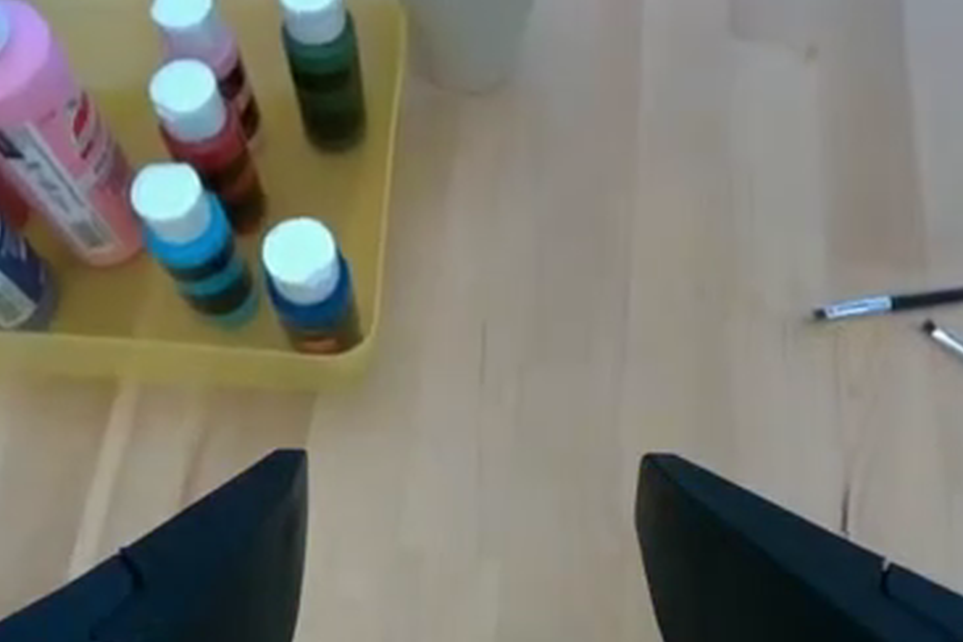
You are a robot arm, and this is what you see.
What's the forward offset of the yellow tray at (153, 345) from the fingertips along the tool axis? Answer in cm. 22.7cm
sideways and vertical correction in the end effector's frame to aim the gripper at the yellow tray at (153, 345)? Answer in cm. 10.8cm left; 6.5cm down
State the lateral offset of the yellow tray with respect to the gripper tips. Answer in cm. 10.8cm left
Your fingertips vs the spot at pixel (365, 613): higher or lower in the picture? higher
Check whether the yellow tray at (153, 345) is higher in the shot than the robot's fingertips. yes
